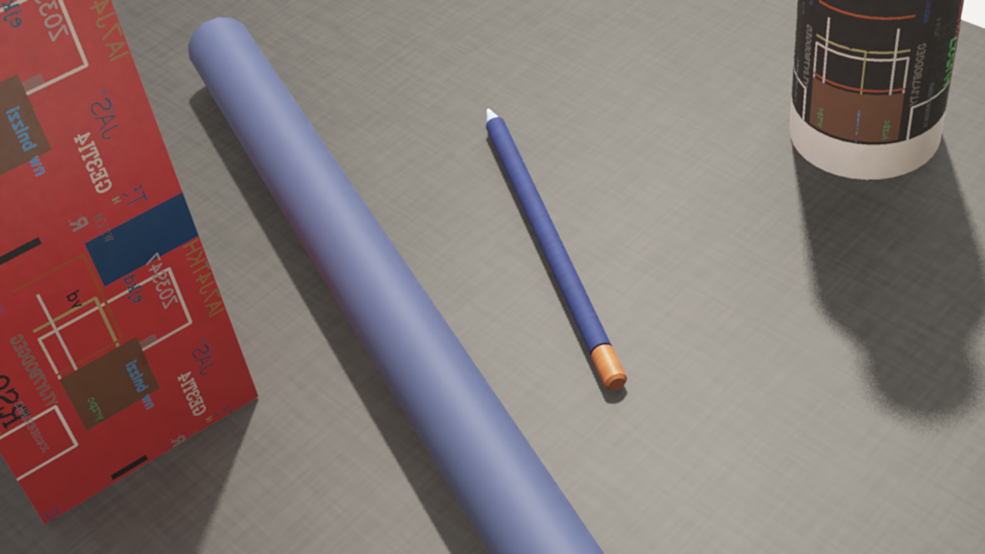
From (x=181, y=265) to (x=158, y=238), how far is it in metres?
0.013

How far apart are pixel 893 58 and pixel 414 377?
0.175 meters

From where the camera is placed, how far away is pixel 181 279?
36.1 cm

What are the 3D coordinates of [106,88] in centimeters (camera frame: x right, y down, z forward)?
(-9.1, -4.4, 31.5)

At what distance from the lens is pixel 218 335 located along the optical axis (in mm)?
381

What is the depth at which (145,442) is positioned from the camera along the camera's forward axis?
0.387 m

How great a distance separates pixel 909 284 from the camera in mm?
409

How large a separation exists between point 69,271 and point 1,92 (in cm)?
5.5

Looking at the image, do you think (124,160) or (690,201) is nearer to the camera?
(124,160)

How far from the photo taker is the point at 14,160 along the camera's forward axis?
31.0 centimetres

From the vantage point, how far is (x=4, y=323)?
334mm

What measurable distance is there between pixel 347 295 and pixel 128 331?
0.229 feet

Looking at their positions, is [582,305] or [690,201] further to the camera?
[690,201]

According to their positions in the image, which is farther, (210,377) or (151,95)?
(151,95)

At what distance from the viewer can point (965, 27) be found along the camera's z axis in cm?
49.3

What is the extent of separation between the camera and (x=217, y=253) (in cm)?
45.2

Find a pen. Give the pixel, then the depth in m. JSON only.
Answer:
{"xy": [556, 256], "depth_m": 0.424}

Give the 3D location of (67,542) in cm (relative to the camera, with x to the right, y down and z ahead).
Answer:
(-12.0, 7.5, 37.6)
